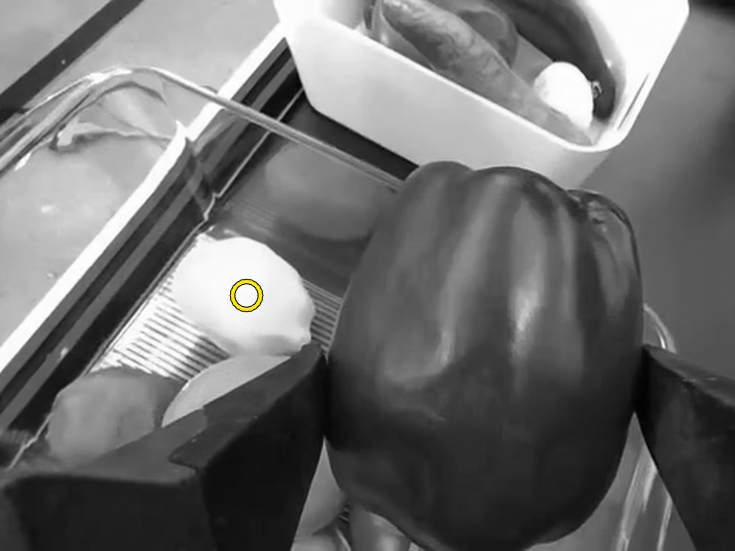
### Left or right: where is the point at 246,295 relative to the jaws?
Left

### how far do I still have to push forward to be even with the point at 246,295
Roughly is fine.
10 centimetres

